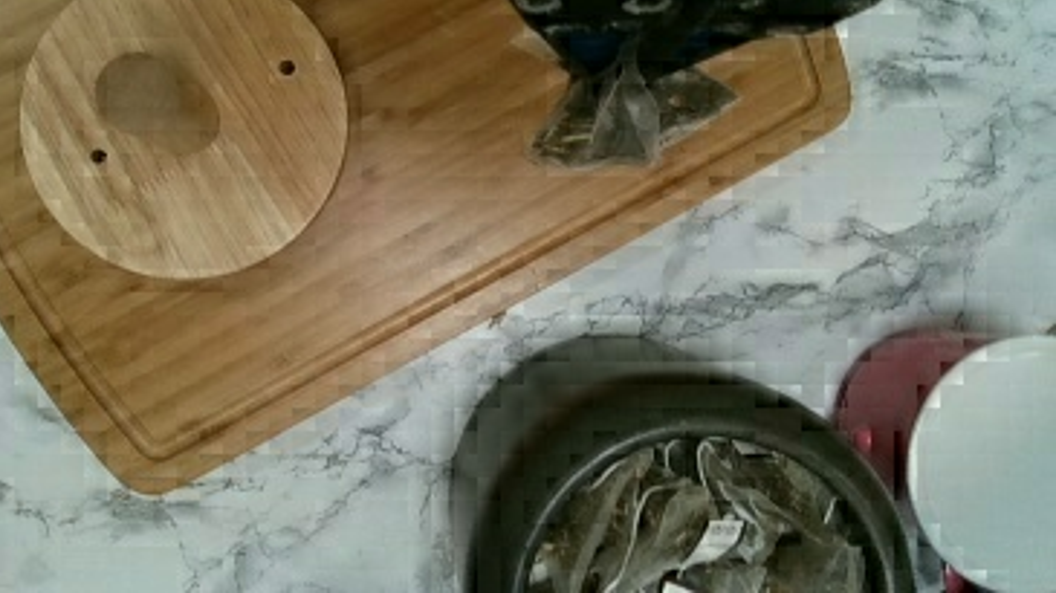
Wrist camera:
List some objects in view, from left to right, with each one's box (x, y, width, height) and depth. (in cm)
- dark round canister: [451, 338, 463, 255], 31.9 cm
- white round lid: [908, 336, 148, 257], 37.0 cm

